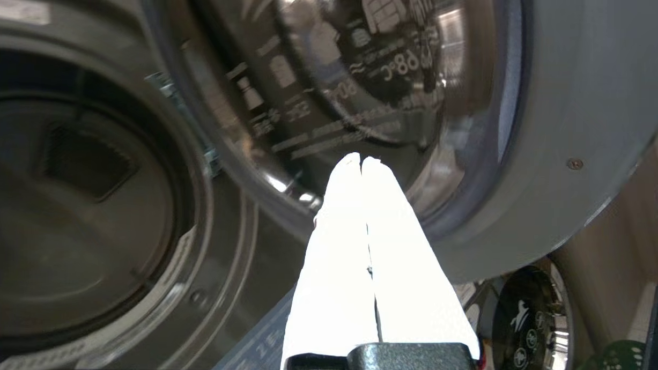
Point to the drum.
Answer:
[81, 209]

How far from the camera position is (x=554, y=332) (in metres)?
1.10

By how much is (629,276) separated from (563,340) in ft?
2.22

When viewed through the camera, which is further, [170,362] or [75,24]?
[170,362]

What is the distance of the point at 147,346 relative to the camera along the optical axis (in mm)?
486

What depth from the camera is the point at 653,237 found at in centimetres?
145.1

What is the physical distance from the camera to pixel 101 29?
0.46 meters

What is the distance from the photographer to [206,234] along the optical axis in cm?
55.4

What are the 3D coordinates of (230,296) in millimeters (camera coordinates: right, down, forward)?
(-156, 175, 548)

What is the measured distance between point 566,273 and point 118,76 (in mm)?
1381

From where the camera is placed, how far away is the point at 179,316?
0.52 meters

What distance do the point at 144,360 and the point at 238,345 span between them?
130 millimetres

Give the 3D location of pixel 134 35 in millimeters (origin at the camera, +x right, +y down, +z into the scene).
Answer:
(-258, -199, 467)

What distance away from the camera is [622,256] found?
146.7cm

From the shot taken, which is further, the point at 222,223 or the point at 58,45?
the point at 222,223

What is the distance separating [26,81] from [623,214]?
1.94 meters

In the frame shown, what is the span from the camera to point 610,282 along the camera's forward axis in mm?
1354

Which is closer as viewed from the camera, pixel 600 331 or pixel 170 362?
pixel 170 362
